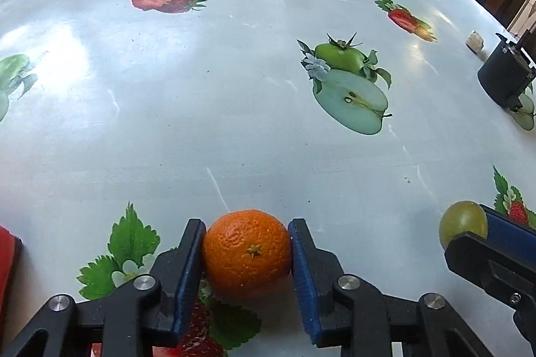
<question>Turn this photo 90° to the right: does the grape at x=463, y=223 end up below or above the orange mandarin at x=247, y=254?</question>
<answer>below</answer>
<question>Should I tell a person facing the camera to turn to their right from the grape at x=463, y=223 to find the orange mandarin at x=247, y=254?</question>
<answer>yes</answer>
